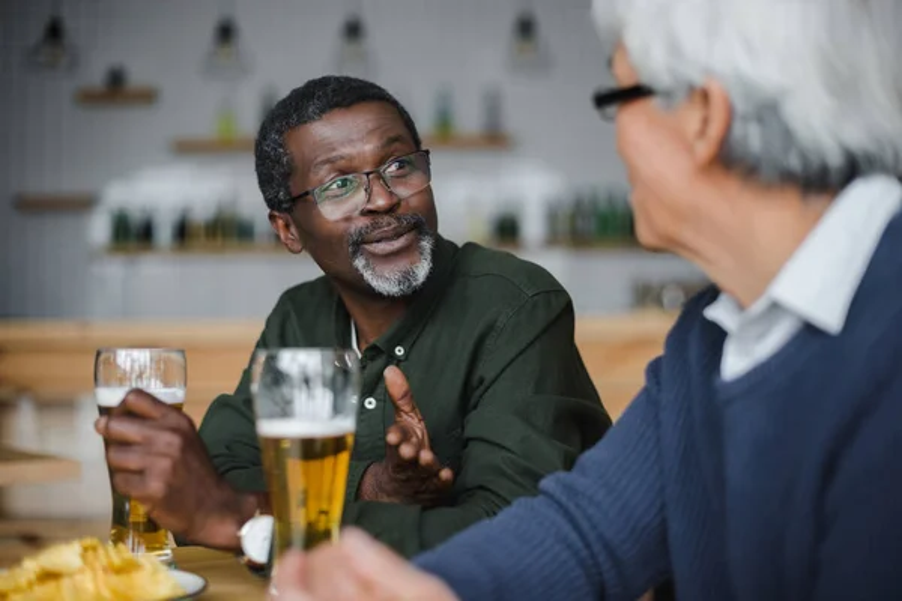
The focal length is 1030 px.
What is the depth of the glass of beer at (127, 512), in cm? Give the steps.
Edge pixels: (140, 348), (140, 552)
Actual size ≈ 23.4 cm
Size in pixels = 552 - 348 = 204 px
Depth = focal length * actual size / size in pixels = 1030 * 23.4 / 204 = 118.1 cm
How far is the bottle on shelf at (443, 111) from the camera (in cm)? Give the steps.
Edge pixels: (442, 88), (444, 140)
Actual size ≈ 28.4 cm
Size in pixels = sqrt((444 - 442)^2 + (140 - 88)^2) = 52 px
Depth = focal length * actual size / size in pixels = 1030 * 28.4 / 52 = 562.5 cm
